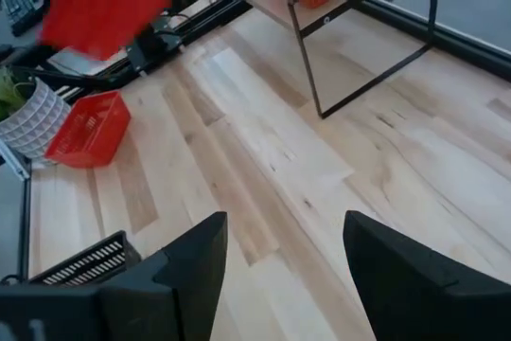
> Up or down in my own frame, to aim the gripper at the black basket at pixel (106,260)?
Shift down.
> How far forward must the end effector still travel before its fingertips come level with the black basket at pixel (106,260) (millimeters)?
About 250 millimeters, forward only.
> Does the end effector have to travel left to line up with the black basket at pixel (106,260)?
yes
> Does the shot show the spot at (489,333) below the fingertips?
Yes.
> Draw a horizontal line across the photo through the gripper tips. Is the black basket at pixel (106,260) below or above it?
In the photo, the black basket at pixel (106,260) is below the gripper tips.
